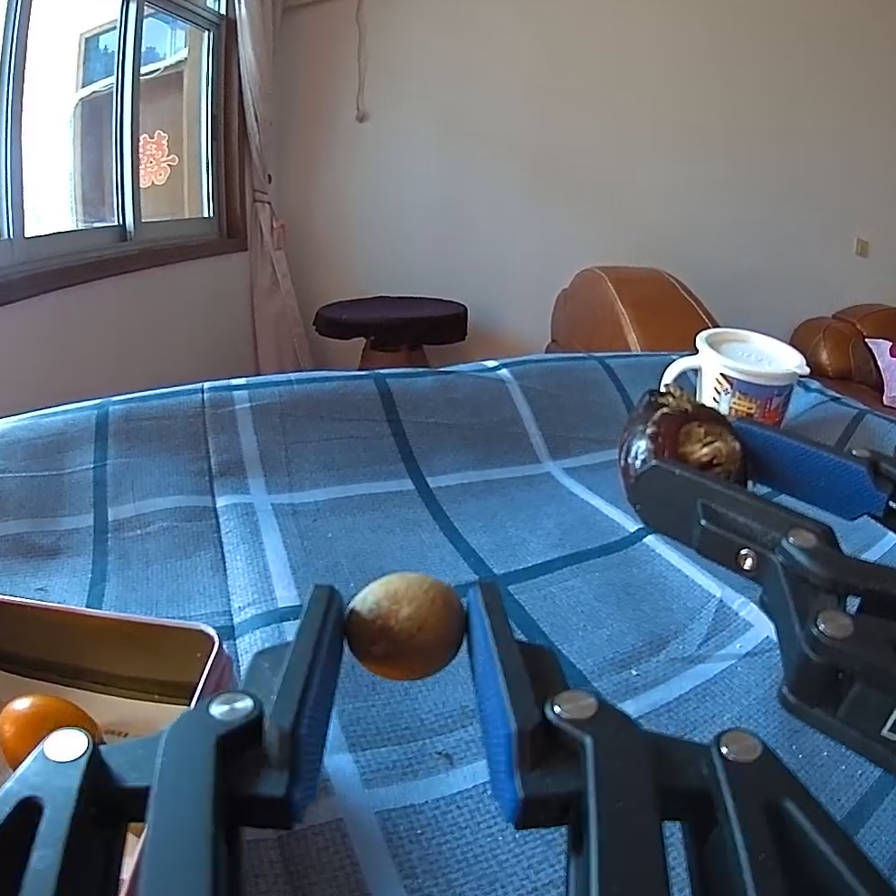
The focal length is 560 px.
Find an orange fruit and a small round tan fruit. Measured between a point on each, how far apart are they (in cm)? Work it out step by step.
Orange fruit: at (29, 718), depth ≈ 14.7 cm
Small round tan fruit: at (406, 619), depth ≈ 11.4 cm
Offset in the image plane ≈ 14.4 cm
Depth offset = 14.7 - 11.4 = 3.3 cm
Distance = sqrt(offset in the image plane^2 + depth offset^2) = sqrt(14.4^2 + 3.3^2) = 14.8 cm
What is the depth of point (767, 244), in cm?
201.7
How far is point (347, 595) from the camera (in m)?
0.264
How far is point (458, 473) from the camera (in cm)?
37.9
